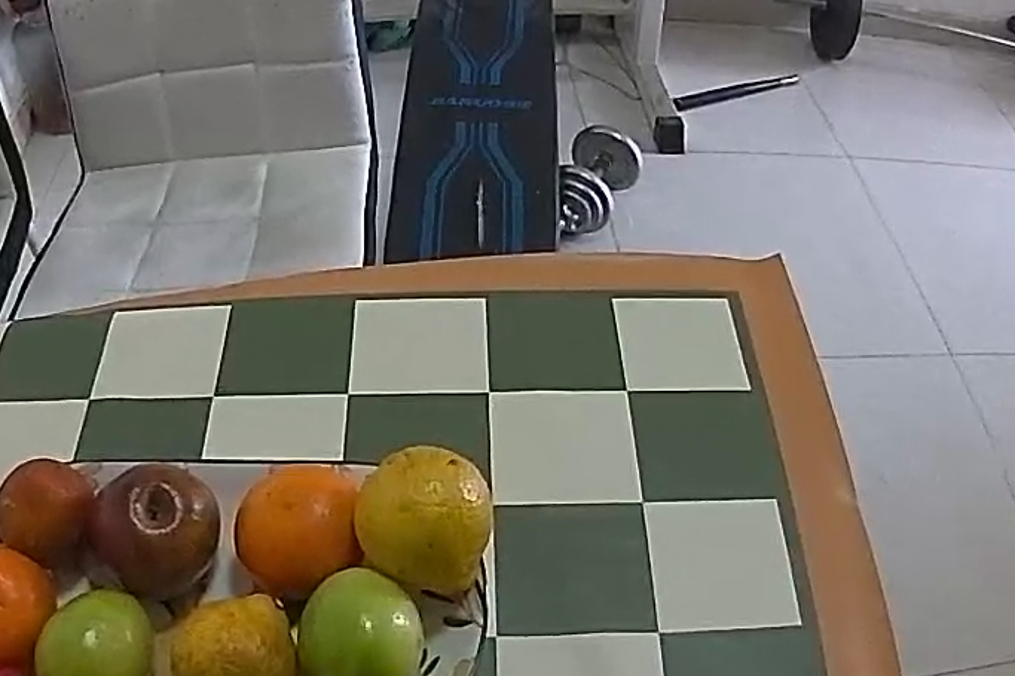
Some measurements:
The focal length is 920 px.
Is the pixel column number of the dark red apple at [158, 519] higher than that of the image's centre column? no
Of two statements, 'the dark red apple is left of the centre' and 'the dark red apple is right of the centre', which is true, the second or the first? the first
